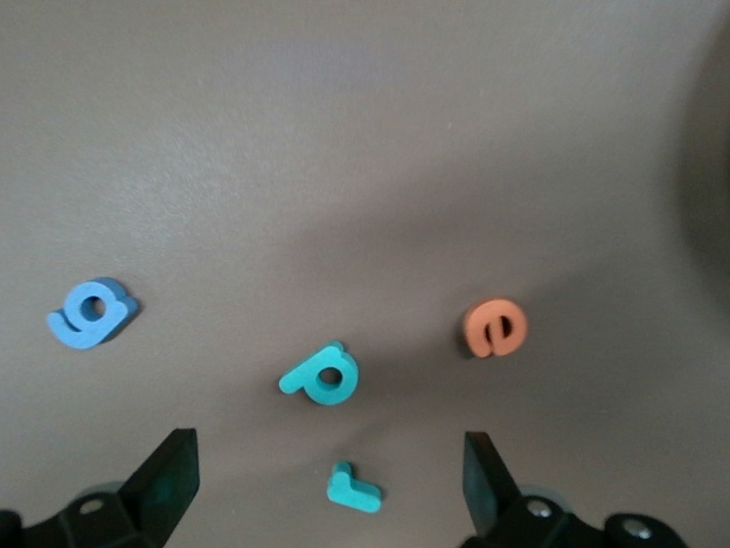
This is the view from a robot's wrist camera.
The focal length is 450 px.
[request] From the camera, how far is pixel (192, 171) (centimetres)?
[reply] Roughly 19 cm.
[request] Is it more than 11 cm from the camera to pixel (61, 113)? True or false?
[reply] True.
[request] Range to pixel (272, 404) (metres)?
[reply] Roughly 0.21 m.
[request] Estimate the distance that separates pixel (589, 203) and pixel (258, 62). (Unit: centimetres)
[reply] Roughly 15 cm.
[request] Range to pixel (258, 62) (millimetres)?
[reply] Roughly 184 mm.
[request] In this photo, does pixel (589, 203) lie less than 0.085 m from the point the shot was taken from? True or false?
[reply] False.
